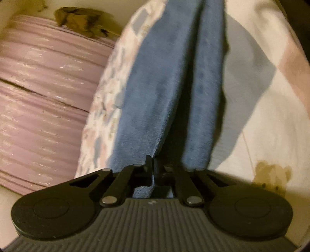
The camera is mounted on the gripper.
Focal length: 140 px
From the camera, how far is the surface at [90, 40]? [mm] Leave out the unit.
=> 1776
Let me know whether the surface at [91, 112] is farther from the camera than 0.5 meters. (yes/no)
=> Yes.
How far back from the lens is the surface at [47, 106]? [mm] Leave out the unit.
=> 1535
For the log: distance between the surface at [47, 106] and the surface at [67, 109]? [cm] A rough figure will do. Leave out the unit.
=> 30
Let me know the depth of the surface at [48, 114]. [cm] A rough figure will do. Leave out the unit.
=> 155
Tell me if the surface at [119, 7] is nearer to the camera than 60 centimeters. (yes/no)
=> No.
